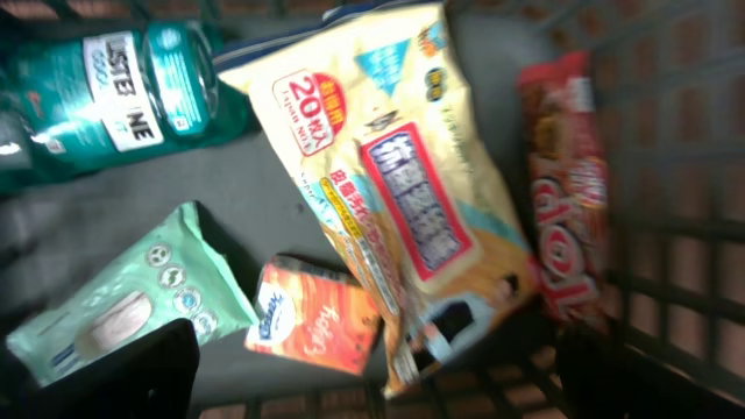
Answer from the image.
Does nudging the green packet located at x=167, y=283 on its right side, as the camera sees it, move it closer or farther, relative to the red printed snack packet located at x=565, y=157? farther
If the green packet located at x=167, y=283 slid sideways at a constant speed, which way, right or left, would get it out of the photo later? right
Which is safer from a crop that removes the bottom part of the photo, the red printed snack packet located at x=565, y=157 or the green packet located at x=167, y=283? the red printed snack packet
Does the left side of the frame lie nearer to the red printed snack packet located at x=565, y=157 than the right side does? no
